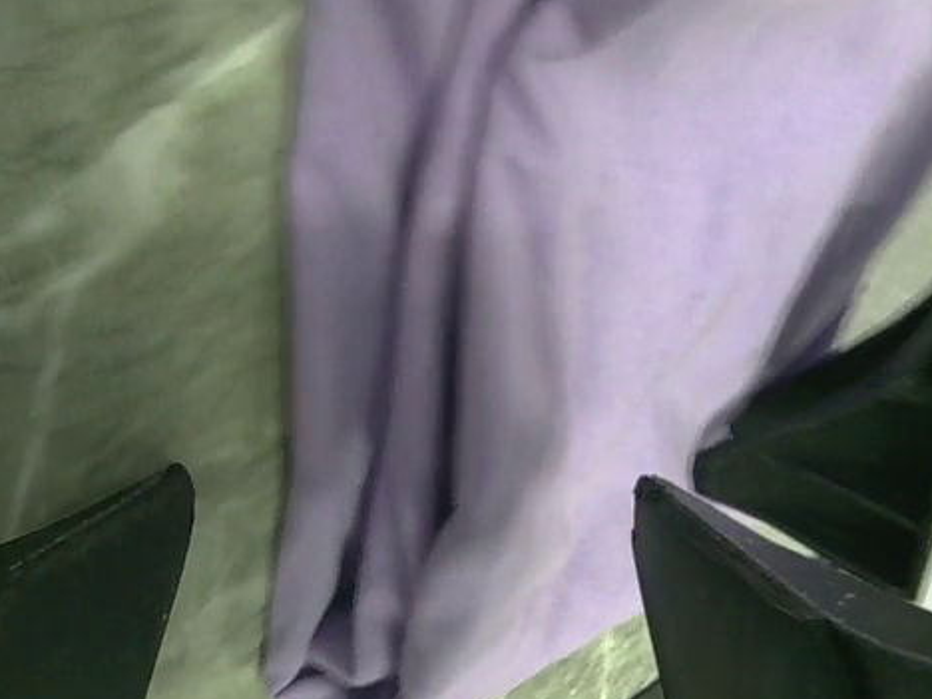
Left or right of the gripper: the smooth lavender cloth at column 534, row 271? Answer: Right
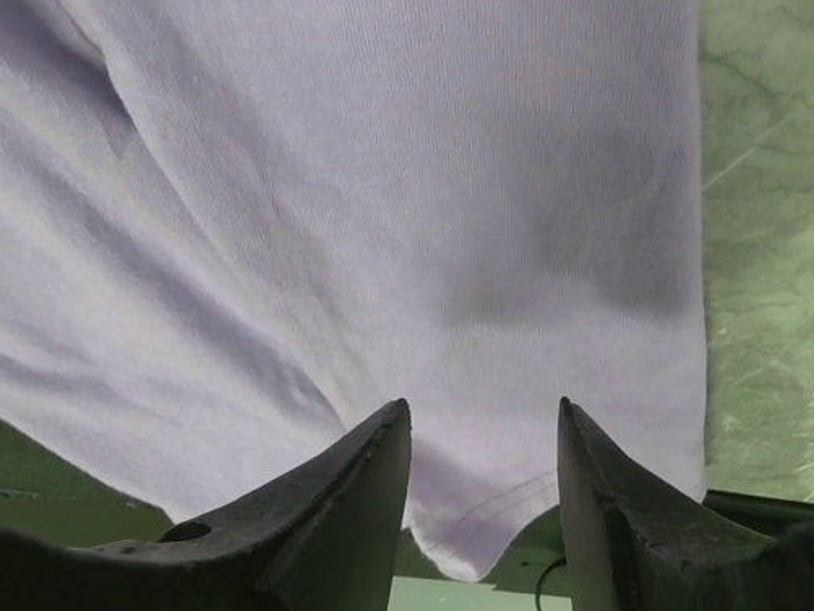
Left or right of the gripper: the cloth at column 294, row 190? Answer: Left
